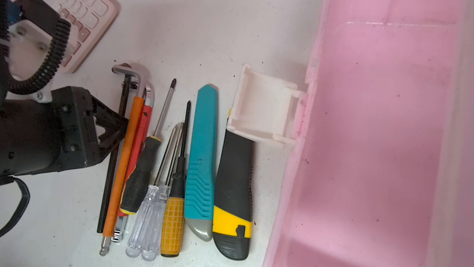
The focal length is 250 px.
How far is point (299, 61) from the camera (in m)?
0.268
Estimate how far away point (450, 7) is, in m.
0.211
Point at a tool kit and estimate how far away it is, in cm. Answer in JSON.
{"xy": [372, 156], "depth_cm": 22.4}
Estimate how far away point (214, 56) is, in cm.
30.2
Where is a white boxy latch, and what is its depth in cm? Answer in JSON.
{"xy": [264, 107], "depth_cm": 18.9}
